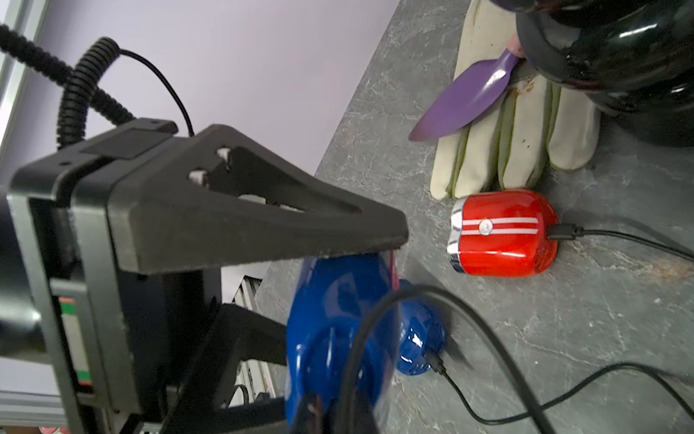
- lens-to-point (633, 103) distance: 19.9 cm.
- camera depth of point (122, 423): 13.2 cm.
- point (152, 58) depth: 47.1 cm.
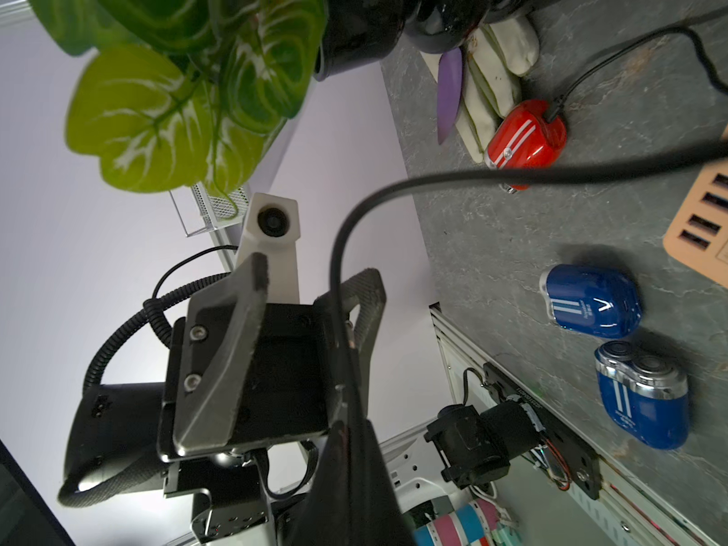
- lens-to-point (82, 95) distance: 7.8 cm.
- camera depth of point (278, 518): 24.9 cm.
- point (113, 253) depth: 55.3 cm.
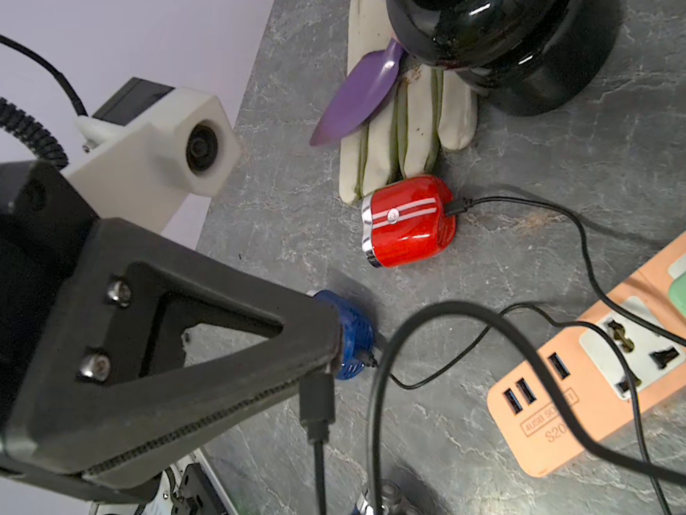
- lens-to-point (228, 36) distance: 58.6 cm.
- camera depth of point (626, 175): 24.8 cm.
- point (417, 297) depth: 33.7 cm.
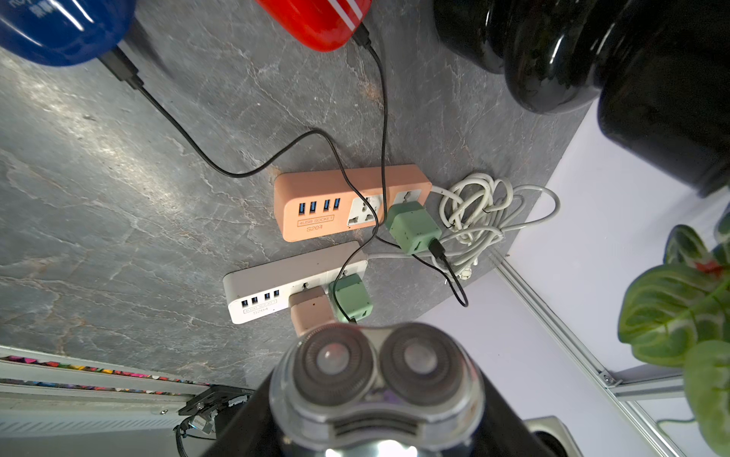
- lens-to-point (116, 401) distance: 32.6 cm.
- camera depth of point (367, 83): 19.8 cm.
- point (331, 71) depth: 17.9 cm.
